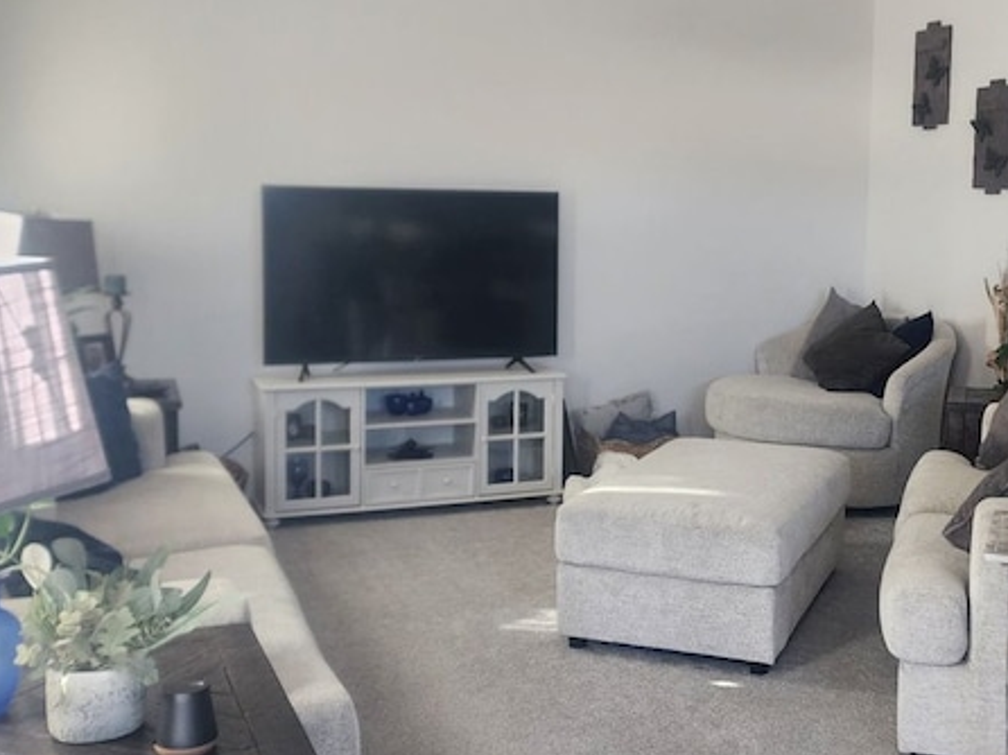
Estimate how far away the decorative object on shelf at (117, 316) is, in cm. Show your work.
Edges: (109, 273), (123, 370)
Real size ≈ 40.1 cm
Size in the image = sqrt((123 - 109)^2 + (370 - 273)^2) = 98 px
Focal length ≈ 1280 px
Depth = focal length * real size / size in the image = 1280 * 40.1 / 98 = 523.8 cm
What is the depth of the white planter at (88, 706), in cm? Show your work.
Edges: (44, 706), (145, 706)
Real size ≈ 13.8 cm
Size in the image = 145 - 44 = 101 px
Depth = focal length * real size / size in the image = 1280 * 13.8 / 101 = 174.9 cm
